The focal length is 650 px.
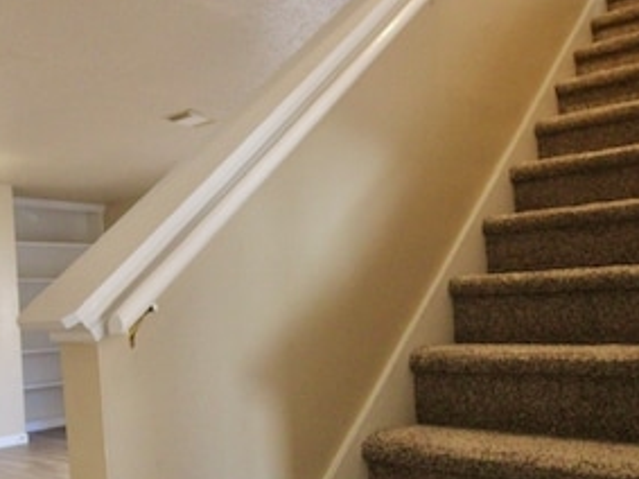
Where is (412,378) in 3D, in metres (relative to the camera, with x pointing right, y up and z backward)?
(0.23, -0.36, -1.71)

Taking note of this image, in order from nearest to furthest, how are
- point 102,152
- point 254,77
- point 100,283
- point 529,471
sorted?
point 100,283 → point 529,471 → point 254,77 → point 102,152

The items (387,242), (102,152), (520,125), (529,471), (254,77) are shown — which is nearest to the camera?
(529,471)

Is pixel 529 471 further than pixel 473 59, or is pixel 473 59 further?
pixel 473 59

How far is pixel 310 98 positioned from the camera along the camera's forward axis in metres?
1.47

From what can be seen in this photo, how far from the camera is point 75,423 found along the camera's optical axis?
982 millimetres

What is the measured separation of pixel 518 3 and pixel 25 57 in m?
2.06

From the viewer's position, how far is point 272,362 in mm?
1319

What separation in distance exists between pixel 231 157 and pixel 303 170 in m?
0.28

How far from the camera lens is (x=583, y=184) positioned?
7.24 feet

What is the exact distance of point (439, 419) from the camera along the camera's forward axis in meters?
1.67

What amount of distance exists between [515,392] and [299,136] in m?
0.78

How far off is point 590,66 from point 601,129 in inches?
24.9

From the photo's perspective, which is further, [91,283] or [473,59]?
[473,59]

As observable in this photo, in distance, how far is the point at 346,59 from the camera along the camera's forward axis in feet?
5.25

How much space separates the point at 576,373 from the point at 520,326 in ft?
1.01

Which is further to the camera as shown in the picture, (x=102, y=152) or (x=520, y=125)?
(x=102, y=152)

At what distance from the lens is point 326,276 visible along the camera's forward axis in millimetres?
1510

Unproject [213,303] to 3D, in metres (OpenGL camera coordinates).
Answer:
(-0.20, -0.12, -1.21)

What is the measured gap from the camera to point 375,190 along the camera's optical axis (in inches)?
68.1

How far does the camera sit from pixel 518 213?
2.24 meters

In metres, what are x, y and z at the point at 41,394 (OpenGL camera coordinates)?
(-2.86, -1.58, -6.20)

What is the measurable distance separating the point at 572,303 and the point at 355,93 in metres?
0.76
